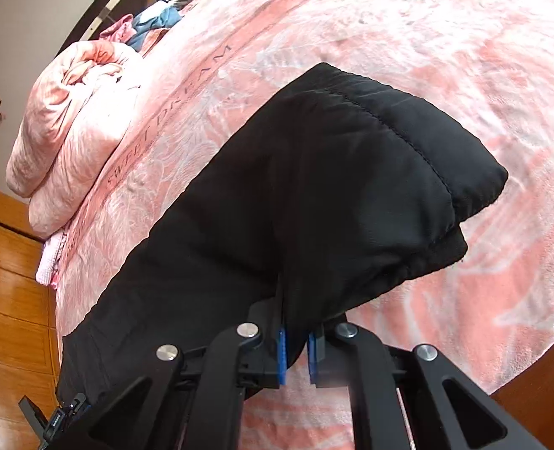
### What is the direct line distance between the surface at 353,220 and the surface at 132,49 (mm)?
1103 mm

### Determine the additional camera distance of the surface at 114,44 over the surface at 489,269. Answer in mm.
537 mm

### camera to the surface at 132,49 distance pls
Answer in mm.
718 mm

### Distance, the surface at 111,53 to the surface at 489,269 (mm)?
1096 mm

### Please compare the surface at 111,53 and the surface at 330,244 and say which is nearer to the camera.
the surface at 330,244

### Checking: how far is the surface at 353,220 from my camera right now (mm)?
93 mm

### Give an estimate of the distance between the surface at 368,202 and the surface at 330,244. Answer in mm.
21 mm

